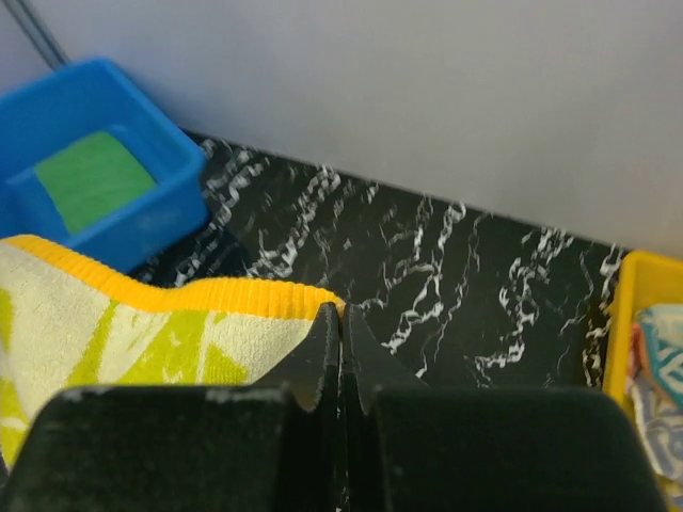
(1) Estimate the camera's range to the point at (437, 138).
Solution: I'd estimate 22.0 inches.
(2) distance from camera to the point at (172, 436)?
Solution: The camera is 1.3 inches from the point at (172, 436).
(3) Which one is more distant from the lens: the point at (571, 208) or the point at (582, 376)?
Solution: The point at (571, 208), it's more distant.
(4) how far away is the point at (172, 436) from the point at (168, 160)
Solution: Around 28.1 inches, point to point.
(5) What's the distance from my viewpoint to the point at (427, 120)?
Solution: 21.3 inches.
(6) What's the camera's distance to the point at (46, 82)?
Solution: Roughly 26.9 inches.
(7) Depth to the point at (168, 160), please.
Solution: Maybe 26.3 inches.
